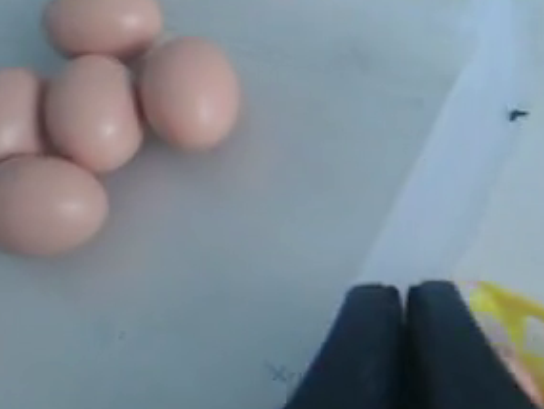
How far is the spot at pixel (94, 67) beyond the spot at pixel (415, 367) as seen from the camera? (Unit: cm) Answer in JSON.
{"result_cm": 31}
Need to know how much deeper the spot at pixel (447, 274) is than the spot at pixel (382, 387). (Unit: cm) Answer in JSON.
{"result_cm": 28}
How far into the scene is the spot at pixel (228, 46), counting from the camera? (Unit: cm) Answer in JSON.
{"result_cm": 45}
Guess how far the spot at pixel (104, 232) is from the lens. (Unit: cm) Answer in JSON.
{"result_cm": 42}
What is the distance between the camera and the spot at pixel (514, 247)? (Unit: cm) Answer in JSON.
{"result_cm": 37}
If you stretched a string from the spot at pixel (382, 387) straight to the spot at pixel (447, 274), how long would it be? (Unit: cm) Answer in JSON.
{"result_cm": 29}
